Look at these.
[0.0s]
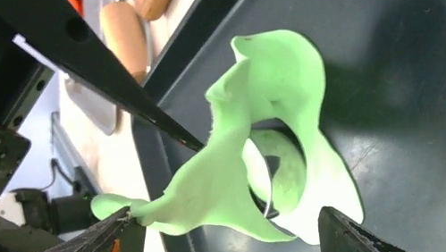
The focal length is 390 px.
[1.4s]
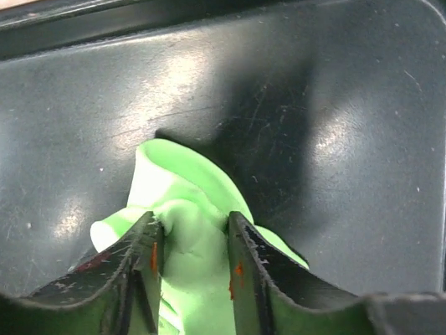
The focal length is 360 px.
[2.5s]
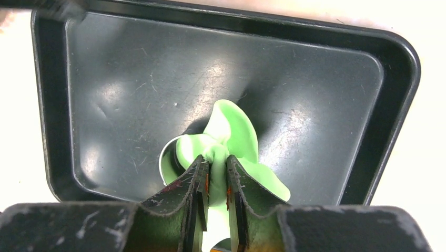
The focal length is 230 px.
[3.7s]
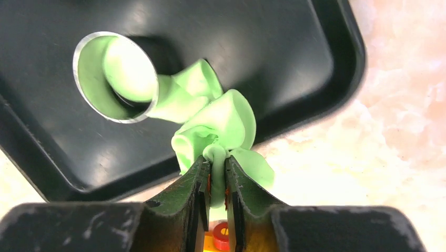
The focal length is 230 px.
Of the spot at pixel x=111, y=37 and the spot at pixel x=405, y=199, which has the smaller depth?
The spot at pixel x=111, y=37
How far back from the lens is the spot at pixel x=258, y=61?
Approximately 18.3 cm
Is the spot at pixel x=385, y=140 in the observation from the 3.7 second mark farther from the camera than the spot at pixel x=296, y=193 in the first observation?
Nope
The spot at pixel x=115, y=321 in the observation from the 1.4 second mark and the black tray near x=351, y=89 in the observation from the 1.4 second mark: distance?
Approximately 10.8 cm
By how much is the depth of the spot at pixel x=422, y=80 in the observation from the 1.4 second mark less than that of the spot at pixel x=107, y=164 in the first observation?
47.9 cm
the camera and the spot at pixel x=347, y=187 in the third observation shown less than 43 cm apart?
Yep
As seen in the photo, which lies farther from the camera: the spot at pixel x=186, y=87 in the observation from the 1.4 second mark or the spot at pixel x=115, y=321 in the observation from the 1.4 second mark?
The spot at pixel x=186, y=87 in the observation from the 1.4 second mark
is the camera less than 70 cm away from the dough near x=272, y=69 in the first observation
Yep
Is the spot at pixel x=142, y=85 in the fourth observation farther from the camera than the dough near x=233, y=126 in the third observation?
Yep
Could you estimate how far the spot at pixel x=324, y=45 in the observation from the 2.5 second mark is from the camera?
Approximately 19.9 cm
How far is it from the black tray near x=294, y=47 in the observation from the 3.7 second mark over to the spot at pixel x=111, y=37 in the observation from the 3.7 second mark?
Approximately 13.9 cm
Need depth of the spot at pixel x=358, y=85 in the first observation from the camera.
Approximately 22.0 cm
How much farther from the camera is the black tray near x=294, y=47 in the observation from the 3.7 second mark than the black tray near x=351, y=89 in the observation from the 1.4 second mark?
4.5 cm
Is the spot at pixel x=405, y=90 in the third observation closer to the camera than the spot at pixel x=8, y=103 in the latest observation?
Yep
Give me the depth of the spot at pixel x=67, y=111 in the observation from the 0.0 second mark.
Approximately 78.1 cm
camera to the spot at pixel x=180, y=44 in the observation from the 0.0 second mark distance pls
Approximately 34.8 cm
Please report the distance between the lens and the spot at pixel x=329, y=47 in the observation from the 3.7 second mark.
Approximately 17.0 cm
